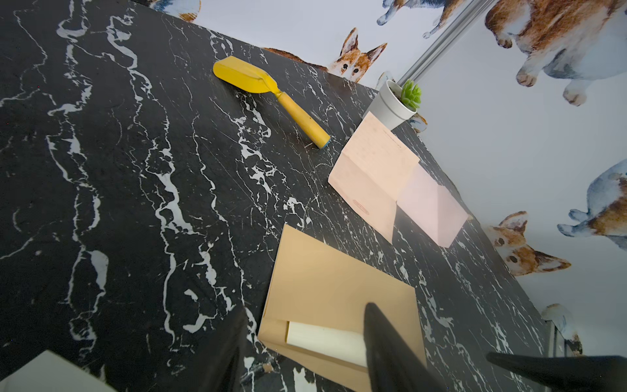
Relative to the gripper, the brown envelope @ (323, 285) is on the right.
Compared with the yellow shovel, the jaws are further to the right in the image.
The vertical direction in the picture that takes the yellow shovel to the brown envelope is down.
